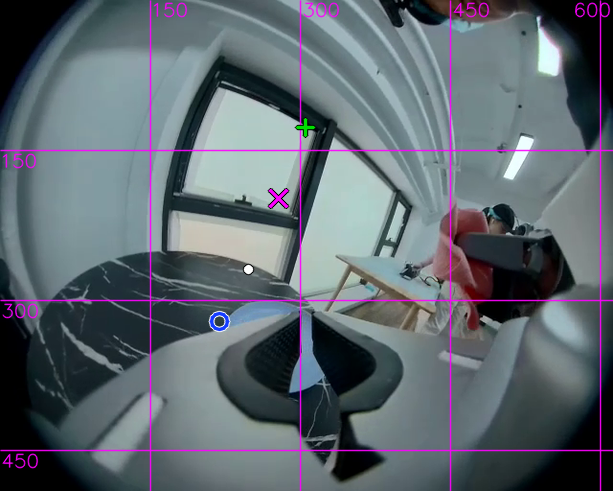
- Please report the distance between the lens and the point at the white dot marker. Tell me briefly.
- Approximately 58.7 centimetres.
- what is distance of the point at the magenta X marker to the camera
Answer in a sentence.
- The camera is 106.2 centimetres from the point at the magenta X marker.
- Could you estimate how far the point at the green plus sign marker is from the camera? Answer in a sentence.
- I'd estimate 93.8 centimetres.
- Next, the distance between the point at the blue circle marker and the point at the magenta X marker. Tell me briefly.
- Close to 92.8 centimetres.
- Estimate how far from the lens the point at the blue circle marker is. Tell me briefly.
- 30.3 centimetres.
